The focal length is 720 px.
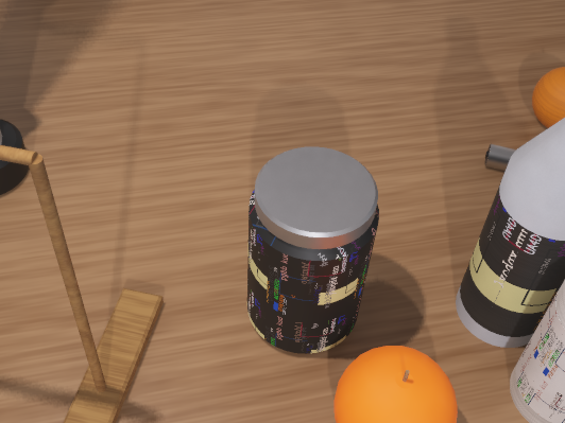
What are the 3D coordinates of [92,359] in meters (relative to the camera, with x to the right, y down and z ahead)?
(-0.116, 0.091, 0.447)

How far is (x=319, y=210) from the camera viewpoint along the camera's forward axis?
1.405 ft

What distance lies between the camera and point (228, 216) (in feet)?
1.96

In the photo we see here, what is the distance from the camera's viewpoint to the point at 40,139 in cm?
64.9

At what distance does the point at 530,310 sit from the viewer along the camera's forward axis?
19.28 inches

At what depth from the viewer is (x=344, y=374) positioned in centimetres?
45.2

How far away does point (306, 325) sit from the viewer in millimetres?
483

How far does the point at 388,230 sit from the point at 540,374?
0.18 meters

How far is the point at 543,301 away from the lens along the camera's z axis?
483 millimetres

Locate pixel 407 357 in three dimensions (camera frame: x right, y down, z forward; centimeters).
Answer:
(7.7, 9.0, 44.1)

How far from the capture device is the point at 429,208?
0.61 meters

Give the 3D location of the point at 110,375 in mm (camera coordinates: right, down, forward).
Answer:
(-115, 110, 486)

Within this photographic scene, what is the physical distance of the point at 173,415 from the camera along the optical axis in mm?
483
